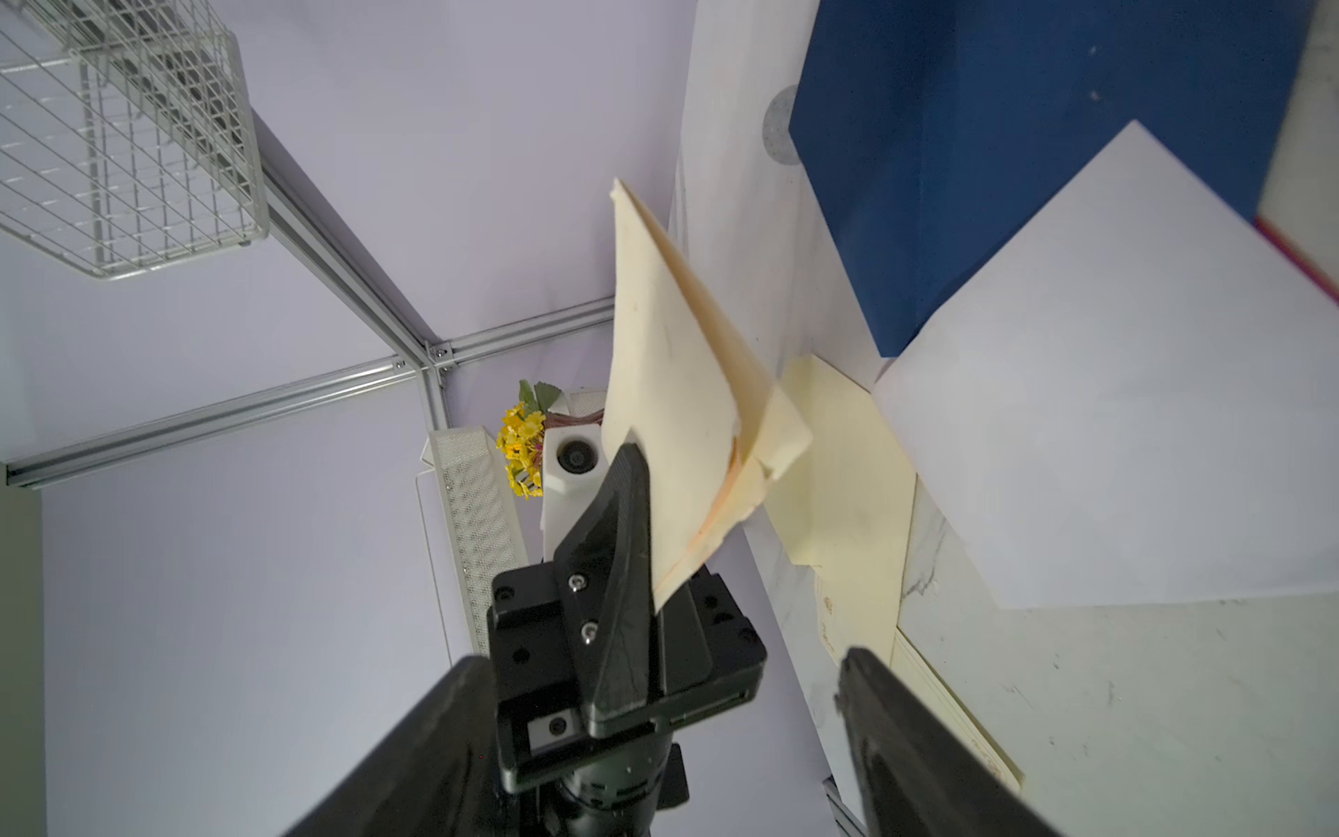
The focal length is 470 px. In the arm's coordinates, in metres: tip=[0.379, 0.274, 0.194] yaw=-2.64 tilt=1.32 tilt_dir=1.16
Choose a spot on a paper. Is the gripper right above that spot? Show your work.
Paper: pixel (1109, 402)
Spot straight below the gripper: (1323, 422)
Gap right in the picture: about -0.028 m
Gap up in the picture: about -0.039 m (as if seen from straight overhead; perspective puts the point's pixel above the landing spot)
Picture right, in the arm's axes = (cos(yaw), sin(yaw)) = (cos(-2.64), sin(-2.64)) = (-0.877, -0.481)
Picture up, in the arm's axes = (-sin(yaw), cos(yaw)) = (0.481, -0.877)
Move = gap right * picture right + gap up * picture up = -0.028 * (-0.877, -0.481) + (-0.039) * (0.481, -0.877) = (0.006, 0.048) m
Goal = tip + move = (0.379, 0.274) + (0.006, 0.048) = (0.385, 0.322) m
Length of the move = sqrt(0.006^2 + 0.048^2) = 0.048 m
Lined up (within 0.02 m)? 0.048 >= 0.02, so no
